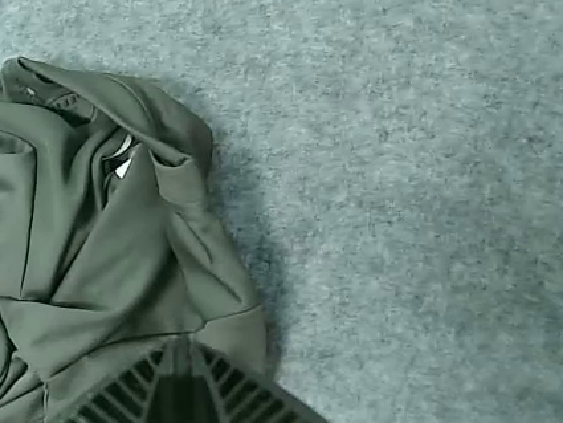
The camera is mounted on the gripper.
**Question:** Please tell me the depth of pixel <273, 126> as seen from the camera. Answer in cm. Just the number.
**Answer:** 32.6

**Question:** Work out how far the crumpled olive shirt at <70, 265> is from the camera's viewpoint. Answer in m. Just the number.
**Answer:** 0.283

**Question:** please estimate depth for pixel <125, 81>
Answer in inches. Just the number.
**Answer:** 11.8

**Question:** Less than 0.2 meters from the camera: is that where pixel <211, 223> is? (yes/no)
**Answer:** No

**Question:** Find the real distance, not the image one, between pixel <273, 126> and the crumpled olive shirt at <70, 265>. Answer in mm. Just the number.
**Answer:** 129

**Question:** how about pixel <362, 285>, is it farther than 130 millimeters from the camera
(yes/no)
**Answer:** Yes

